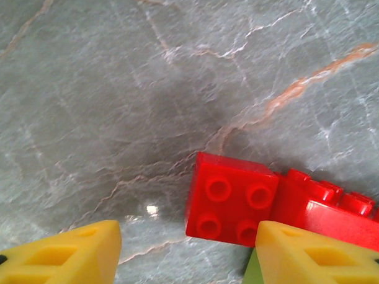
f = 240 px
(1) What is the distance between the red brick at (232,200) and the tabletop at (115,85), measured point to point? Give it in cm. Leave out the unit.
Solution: 6.9
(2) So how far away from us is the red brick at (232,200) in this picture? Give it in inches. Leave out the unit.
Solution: 3.7
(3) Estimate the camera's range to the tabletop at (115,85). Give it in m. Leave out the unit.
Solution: 0.105
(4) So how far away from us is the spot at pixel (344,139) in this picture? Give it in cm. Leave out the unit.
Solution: 11.3
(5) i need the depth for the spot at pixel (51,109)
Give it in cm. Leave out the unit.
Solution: 10.6
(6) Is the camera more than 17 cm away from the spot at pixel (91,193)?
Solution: no
